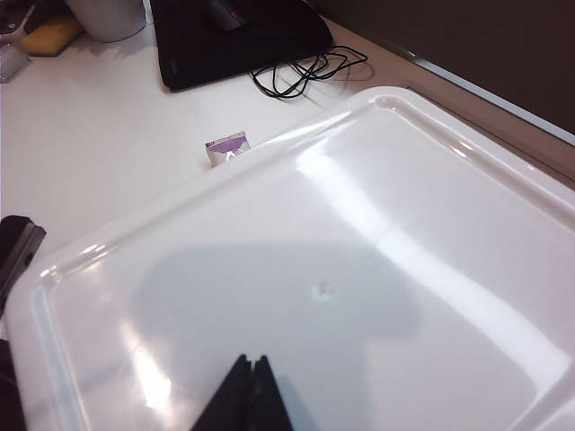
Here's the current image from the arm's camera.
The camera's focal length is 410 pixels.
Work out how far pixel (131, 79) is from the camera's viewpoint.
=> Somewhere near 686 millimetres.
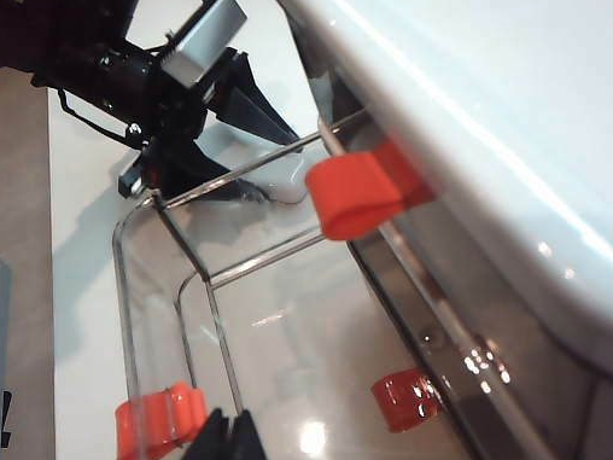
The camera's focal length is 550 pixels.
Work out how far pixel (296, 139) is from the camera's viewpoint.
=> Somewhere near 456 millimetres.
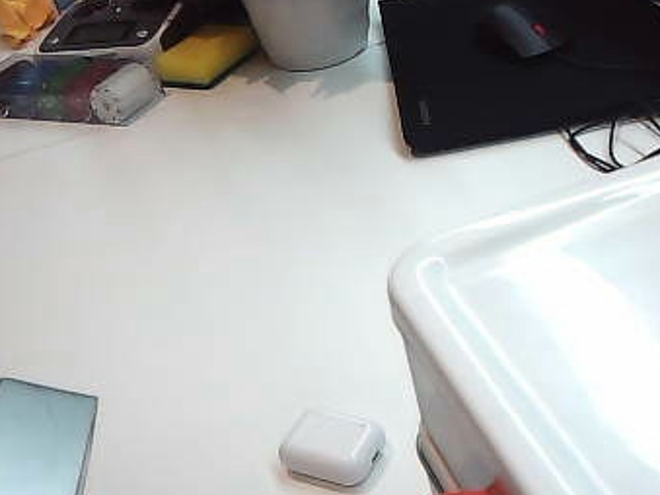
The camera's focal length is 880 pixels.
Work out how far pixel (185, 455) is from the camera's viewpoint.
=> Somewhere near 528 millimetres.
